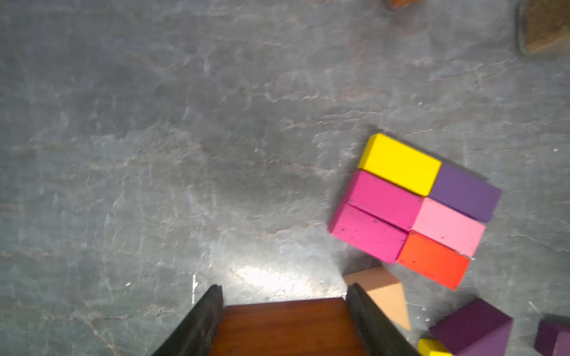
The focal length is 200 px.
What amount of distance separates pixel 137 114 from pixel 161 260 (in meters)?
0.123

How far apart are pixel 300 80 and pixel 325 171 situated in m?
0.078

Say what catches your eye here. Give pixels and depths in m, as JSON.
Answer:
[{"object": "flat slab", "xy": [413, 210], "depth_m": 0.170}, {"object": "brown wedge", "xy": [284, 327], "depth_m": 0.080}]

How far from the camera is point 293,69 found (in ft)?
0.576

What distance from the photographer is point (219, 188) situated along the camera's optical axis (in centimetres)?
17.9

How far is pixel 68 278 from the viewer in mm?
179

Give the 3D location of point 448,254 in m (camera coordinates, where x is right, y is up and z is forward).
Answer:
(0.144, -0.060, 0.173)

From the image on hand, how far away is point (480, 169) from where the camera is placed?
7.30 inches

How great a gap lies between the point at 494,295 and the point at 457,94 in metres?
0.184

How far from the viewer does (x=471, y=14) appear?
178 millimetres

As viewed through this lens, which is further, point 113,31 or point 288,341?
point 113,31

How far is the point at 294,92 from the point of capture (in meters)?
0.177

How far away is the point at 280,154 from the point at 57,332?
254 millimetres

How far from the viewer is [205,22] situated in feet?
0.563

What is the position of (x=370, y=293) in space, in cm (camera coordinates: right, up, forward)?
(6.9, -8.4, 15.7)

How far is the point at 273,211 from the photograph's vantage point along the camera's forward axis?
0.181 meters

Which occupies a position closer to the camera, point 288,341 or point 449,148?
point 288,341
